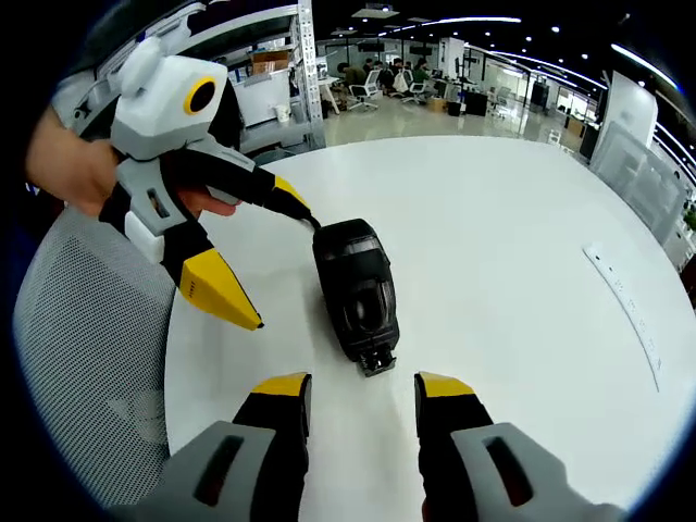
The 3D distance between the spot at pixel [213, 327] and the spot at pixel [265, 257] comes to 10.2 cm.
Seen from the camera, the spot at pixel [335, 169] lies at a depth of 38.7 cm.
From the look of it, the spot at pixel [213, 327] is 19.8 cm from the camera.
Comparing how far the spot at pixel [459, 392] and the spot at pixel [533, 129] are from the camera, the nearer is the spot at pixel [459, 392].
Measured from the camera, the spot at pixel [265, 257] is 25.7 cm away.
The camera sees the spot at pixel [197, 377] at a depth of 16.2 cm.
The spot at pixel [336, 185] appears at a camera distance of 34.7 cm.
The spot at pixel [533, 129] and the spot at pixel [459, 392] are 557.1 cm apart.
